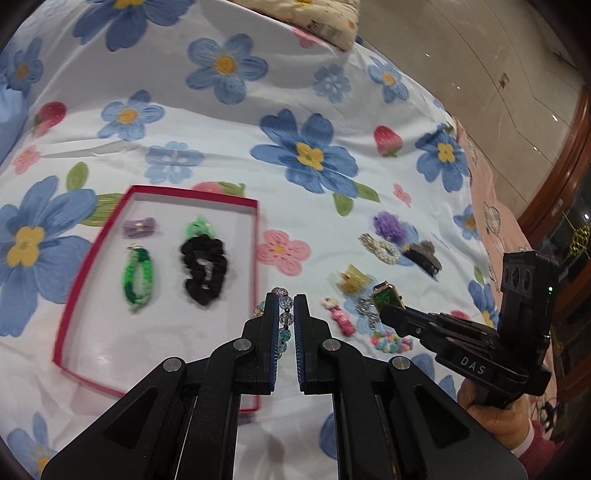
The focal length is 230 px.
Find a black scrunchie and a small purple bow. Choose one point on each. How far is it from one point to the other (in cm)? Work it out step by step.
Black scrunchie: at (202, 247), depth ~ 26.9 cm
Small purple bow: at (134, 229), depth ~ 26.2 cm
Offset across the image ~ 10.6 cm
Depth offset = 26.9 - 26.2 = 0.7 cm
Straight-line distance = sqrt(offset across the image**2 + depth offset**2) = sqrt(10.6**2 + 0.7**2) = 10.6 cm
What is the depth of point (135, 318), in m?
0.199
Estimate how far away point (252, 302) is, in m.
0.259
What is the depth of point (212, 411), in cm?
4.6
